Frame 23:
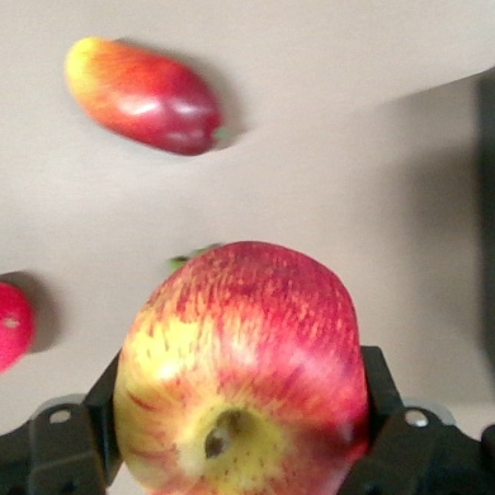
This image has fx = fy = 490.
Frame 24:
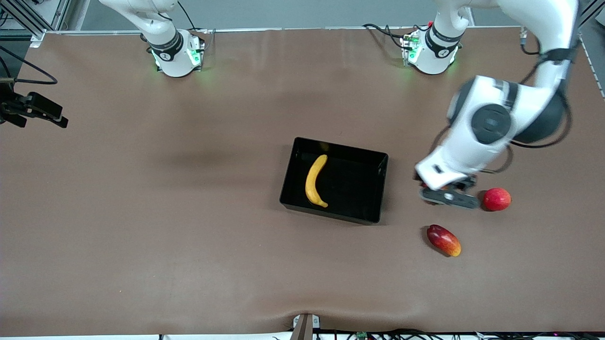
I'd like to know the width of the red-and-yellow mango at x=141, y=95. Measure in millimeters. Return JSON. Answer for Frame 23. {"estimate_mm": 61}
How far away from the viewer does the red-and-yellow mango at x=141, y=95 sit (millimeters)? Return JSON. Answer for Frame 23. {"estimate_mm": 325}
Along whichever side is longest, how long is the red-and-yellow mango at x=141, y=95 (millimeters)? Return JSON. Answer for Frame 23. {"estimate_mm": 120}
